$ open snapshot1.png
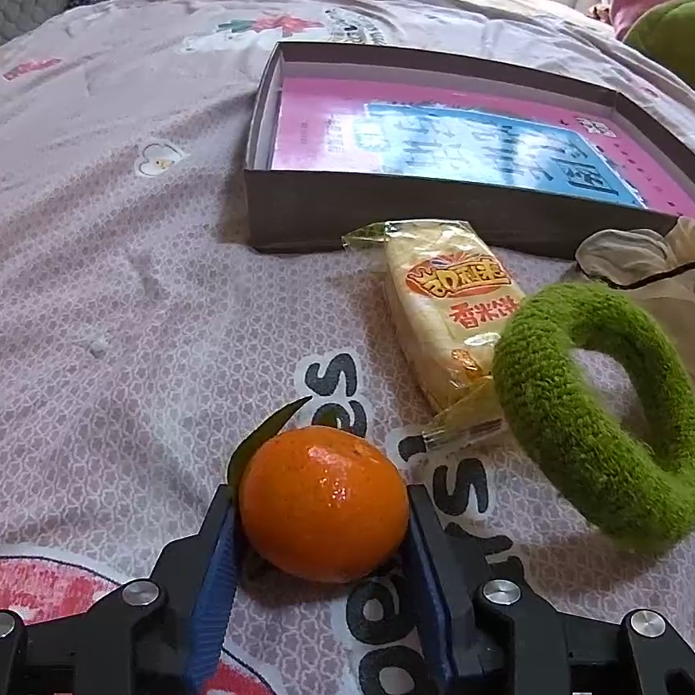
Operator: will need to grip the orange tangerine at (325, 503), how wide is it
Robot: The width across the orange tangerine at (325, 503) works out to 3.7 cm.
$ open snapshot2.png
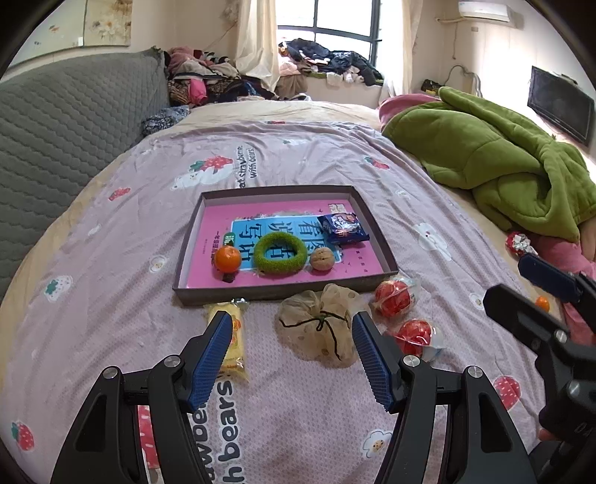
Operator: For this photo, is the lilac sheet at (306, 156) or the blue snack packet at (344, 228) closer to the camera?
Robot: In the depth comparison of the lilac sheet at (306, 156) and the blue snack packet at (344, 228), the closer one is the blue snack packet.
